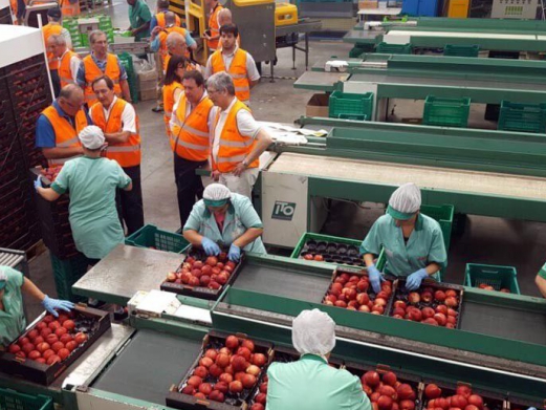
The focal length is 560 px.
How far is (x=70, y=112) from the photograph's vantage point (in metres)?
5.24

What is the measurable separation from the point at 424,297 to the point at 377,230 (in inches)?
24.4

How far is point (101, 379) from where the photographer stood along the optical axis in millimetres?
3196

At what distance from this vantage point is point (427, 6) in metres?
13.3

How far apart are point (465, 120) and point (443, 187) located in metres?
2.28

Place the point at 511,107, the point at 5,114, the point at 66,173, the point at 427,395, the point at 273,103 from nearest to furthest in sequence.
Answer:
the point at 427,395 → the point at 66,173 → the point at 5,114 → the point at 511,107 → the point at 273,103

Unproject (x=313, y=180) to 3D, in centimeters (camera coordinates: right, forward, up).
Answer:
(39, 531, 23)

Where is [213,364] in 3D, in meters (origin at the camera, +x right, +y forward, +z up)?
(-0.33, 3.09, -0.88)

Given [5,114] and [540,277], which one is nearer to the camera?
[540,277]

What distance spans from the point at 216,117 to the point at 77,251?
1687mm

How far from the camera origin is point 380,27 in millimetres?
10829

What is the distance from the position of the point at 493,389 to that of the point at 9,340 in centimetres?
279

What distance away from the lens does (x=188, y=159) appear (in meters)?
5.66

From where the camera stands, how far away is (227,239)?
13.7 feet

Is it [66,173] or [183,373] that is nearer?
[183,373]

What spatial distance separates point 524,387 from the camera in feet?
8.92

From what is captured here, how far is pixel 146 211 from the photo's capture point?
23.0 ft

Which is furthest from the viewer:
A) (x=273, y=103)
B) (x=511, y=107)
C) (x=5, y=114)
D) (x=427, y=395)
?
(x=273, y=103)

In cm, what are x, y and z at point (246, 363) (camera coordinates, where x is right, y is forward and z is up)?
(-14, 304, -86)

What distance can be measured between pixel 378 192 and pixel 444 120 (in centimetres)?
256

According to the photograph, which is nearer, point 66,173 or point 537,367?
point 537,367

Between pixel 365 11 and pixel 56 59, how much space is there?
720cm

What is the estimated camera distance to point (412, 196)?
3.51 metres
